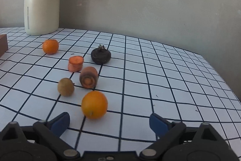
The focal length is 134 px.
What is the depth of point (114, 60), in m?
0.303
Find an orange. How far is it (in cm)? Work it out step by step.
Position in the image: (94, 104)
Edge pixels: (94, 90), (94, 119)
Apparent span = 119 - 90 = 29 px
Real span ≈ 3.4 cm
Depth = focal length * real span / apparent span = 134 * 3.4 / 29 = 15.7 cm
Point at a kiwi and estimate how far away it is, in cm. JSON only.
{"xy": [65, 86], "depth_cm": 17.7}
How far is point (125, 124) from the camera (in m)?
0.167
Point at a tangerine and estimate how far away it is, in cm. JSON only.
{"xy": [50, 46], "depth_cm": 27.5}
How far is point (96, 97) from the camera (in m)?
0.152
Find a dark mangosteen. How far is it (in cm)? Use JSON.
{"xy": [100, 55], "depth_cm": 26.9}
